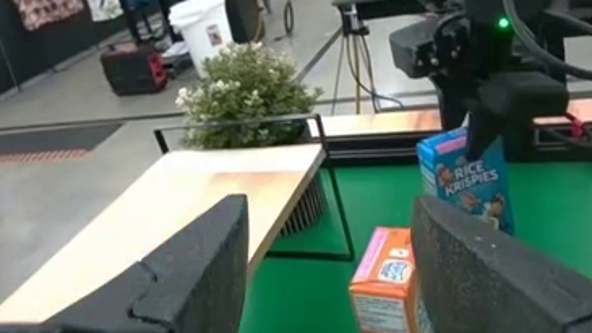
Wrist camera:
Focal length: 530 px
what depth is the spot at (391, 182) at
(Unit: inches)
Approximately 27.9 inches.

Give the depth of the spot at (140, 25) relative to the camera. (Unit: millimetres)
Depth: 4714 millimetres.

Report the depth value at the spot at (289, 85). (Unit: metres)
0.603 metres or so.

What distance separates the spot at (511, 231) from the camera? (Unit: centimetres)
Roughly 56.1 centimetres.

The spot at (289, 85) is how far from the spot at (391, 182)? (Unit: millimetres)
About 206 millimetres, straight-line.

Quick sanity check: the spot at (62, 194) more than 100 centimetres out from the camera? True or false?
true

